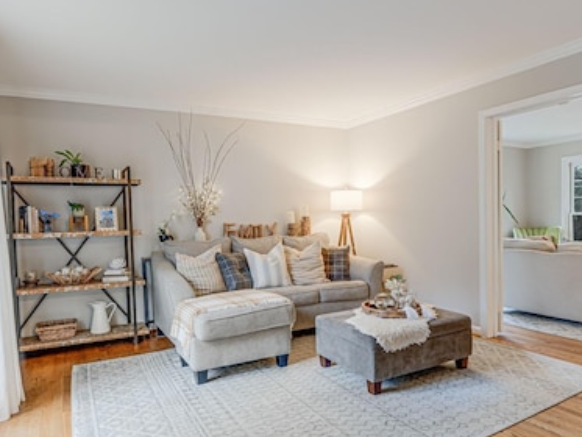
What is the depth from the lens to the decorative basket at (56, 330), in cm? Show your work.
Edge pixels: (34, 332), (78, 327)
Physical size parallel to the image plane: about 39.6 cm
Size in the image = sqrt((78 - 34)^2 + (332 - 327)^2) = 44 px
Focal length: about 430 px
Distance = focal length * physical size / size in the image = 430 * 39.6 / 44 = 387.0 cm
